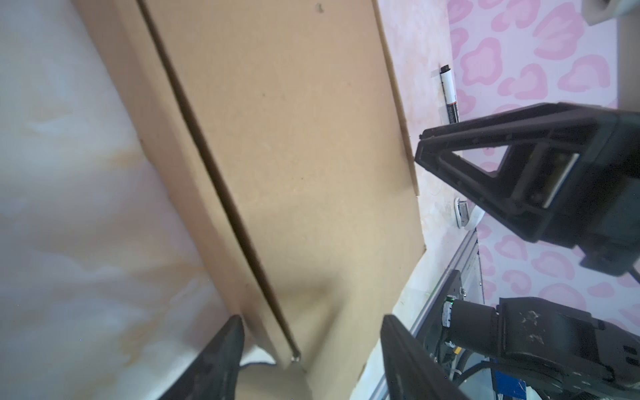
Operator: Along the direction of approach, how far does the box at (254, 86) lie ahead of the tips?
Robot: About 2.9 cm.
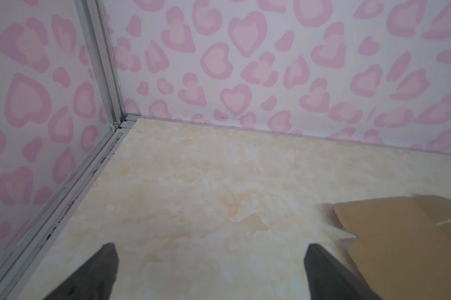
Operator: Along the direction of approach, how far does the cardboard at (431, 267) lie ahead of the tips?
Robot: About 10.0 cm.
